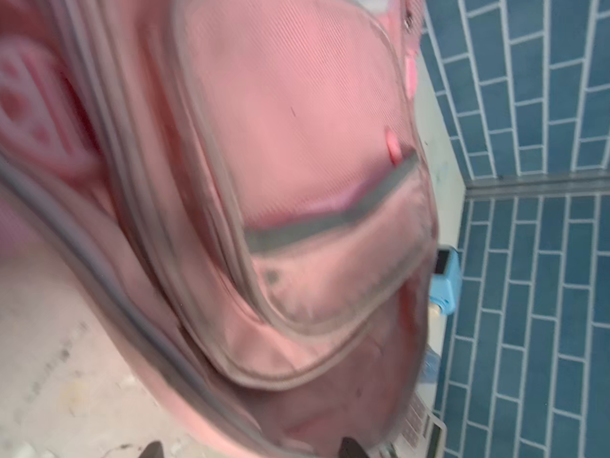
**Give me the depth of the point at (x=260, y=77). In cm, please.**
I'd say 13.6 cm.

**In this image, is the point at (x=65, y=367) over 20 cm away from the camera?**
no

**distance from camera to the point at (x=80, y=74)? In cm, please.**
8.6 cm or so.

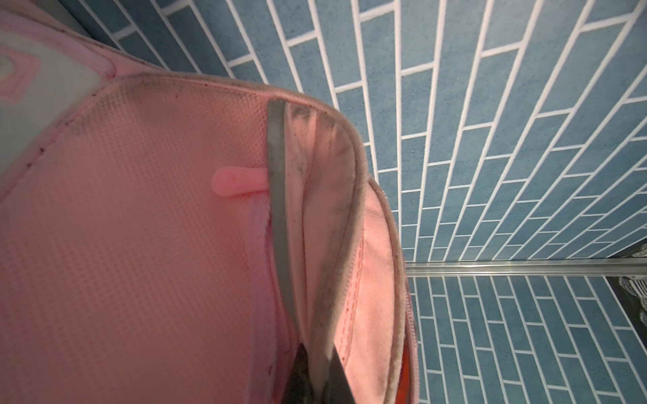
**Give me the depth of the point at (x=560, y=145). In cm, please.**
I'd say 32.0 cm.

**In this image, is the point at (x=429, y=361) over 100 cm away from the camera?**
no

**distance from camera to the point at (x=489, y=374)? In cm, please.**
55.8 cm or so.

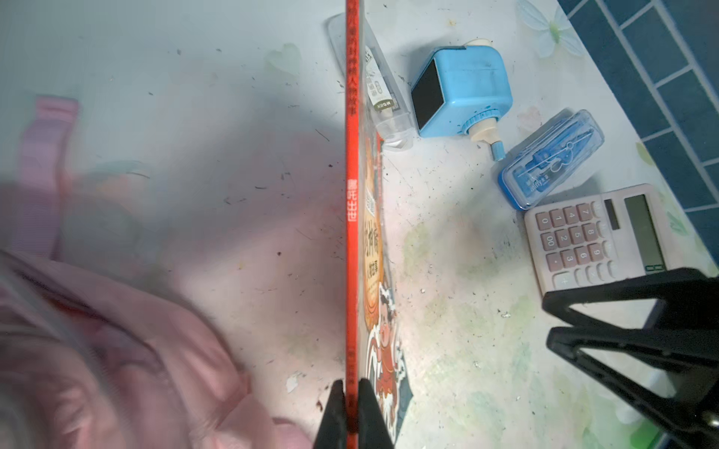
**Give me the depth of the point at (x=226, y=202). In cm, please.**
I'd say 22.5 cm.

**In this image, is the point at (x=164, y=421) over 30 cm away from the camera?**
no

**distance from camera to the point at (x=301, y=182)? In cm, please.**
24.2 cm or so.

